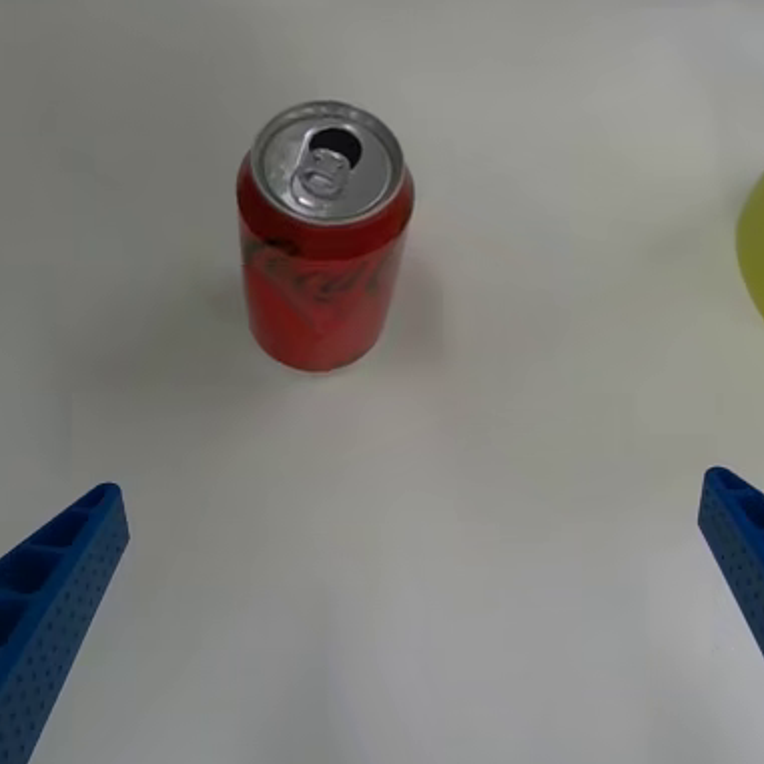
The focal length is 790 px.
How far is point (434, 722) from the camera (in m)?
0.30
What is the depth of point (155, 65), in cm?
44.4
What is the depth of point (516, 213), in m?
0.43
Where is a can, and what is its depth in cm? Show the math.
Position in the image: (323, 213)
Edge pixels: (241, 235), (404, 235)
Span in pixels = 404 - 241 = 163 px
Real span ≈ 5.8 cm
Distance = focal length · real span / span in pixels = 790 · 5.8 / 163 = 28.1 cm
